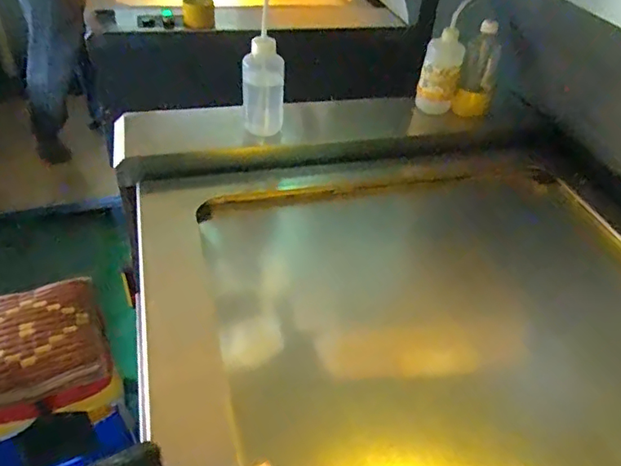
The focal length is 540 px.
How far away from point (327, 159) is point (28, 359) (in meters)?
0.796

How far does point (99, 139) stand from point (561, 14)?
1.921 meters

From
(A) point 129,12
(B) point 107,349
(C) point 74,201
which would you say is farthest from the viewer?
(C) point 74,201

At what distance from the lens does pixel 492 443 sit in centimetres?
101.6

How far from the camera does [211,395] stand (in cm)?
100.2

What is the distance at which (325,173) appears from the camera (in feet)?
3.385

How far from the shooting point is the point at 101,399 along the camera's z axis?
51.63 inches

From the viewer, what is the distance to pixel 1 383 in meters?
1.167

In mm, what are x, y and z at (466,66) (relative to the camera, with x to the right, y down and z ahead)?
(319, -341, 1101)

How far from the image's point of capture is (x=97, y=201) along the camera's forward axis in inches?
84.79

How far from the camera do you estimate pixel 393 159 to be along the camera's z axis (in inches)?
41.94

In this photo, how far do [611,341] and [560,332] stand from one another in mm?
86

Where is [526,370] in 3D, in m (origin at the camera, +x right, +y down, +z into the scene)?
(0.405, 0.257, 1.025)

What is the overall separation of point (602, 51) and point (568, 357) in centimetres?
57.5

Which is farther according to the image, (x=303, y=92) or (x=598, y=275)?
(x=303, y=92)

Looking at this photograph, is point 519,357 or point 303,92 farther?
point 303,92

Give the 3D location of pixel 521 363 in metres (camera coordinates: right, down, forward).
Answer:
(0.398, 0.247, 1.035)

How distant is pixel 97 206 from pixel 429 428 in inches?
64.80

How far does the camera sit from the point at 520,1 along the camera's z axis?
1048 mm

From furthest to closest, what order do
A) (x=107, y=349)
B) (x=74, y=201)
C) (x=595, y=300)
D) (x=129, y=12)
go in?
(x=74, y=201), (x=129, y=12), (x=107, y=349), (x=595, y=300)

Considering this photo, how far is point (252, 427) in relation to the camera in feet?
3.255

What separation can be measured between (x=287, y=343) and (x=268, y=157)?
345 mm

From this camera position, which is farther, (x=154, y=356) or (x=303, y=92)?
(x=303, y=92)
